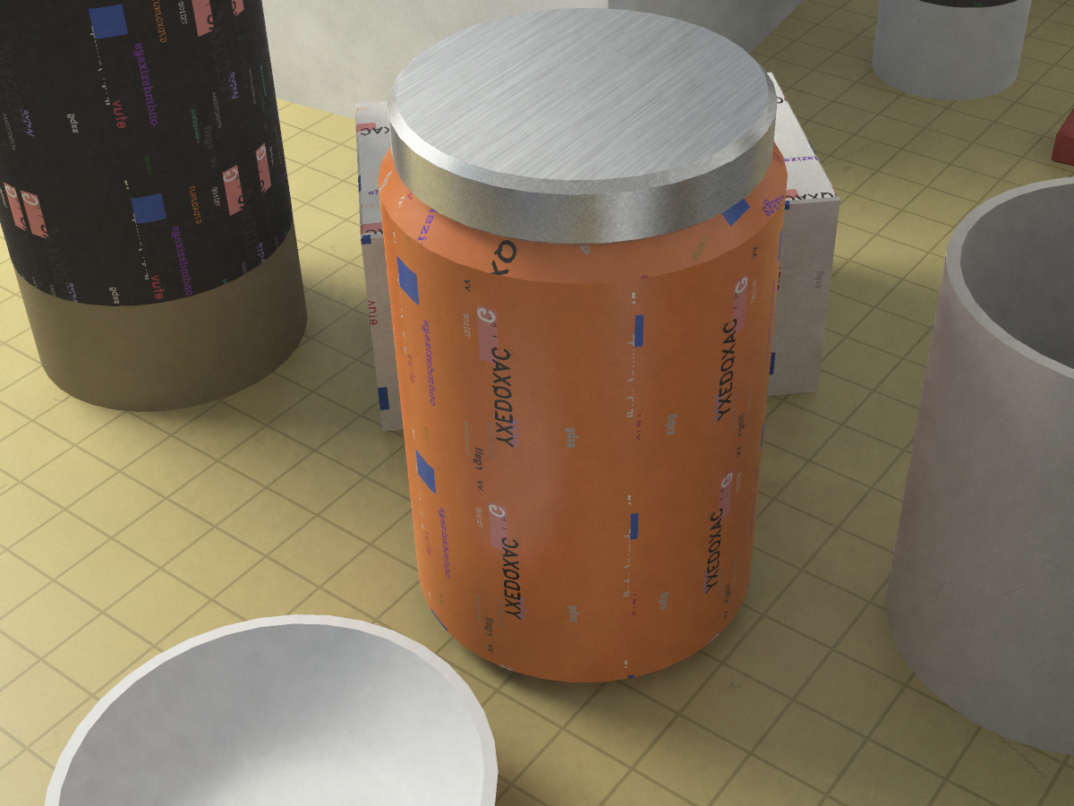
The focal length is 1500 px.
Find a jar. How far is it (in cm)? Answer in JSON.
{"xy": [583, 331], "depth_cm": 30.1}
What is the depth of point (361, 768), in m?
0.351
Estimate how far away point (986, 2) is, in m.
0.585
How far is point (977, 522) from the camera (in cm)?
33.2
